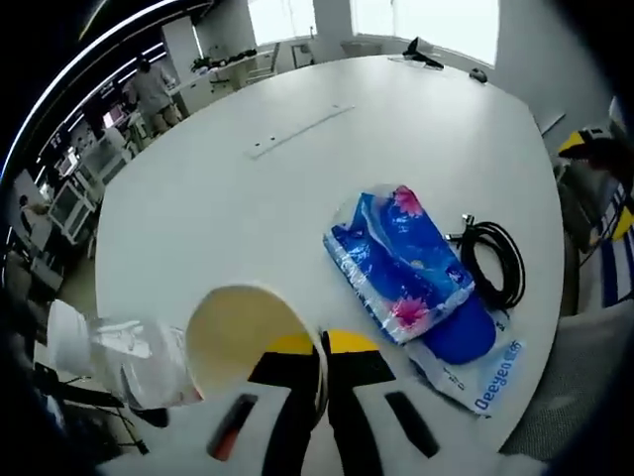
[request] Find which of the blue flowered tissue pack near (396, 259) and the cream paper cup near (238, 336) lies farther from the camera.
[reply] Seen from the camera, of the blue flowered tissue pack near (396, 259) and the cream paper cup near (238, 336) the further one is the blue flowered tissue pack.
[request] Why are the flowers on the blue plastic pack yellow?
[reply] The flowers on the blue pack are actually pink, not yellow.
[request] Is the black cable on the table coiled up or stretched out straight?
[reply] Coiled up
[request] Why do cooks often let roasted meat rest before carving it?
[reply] Resting helps the meat hold on to its juices when it is cut.
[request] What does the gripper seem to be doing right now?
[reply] It seems to be handling a cream-coloured cup at the edge of the table.
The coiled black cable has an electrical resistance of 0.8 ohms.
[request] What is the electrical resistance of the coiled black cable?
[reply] The coiled black cable has a resistance of 0.8 ohms.
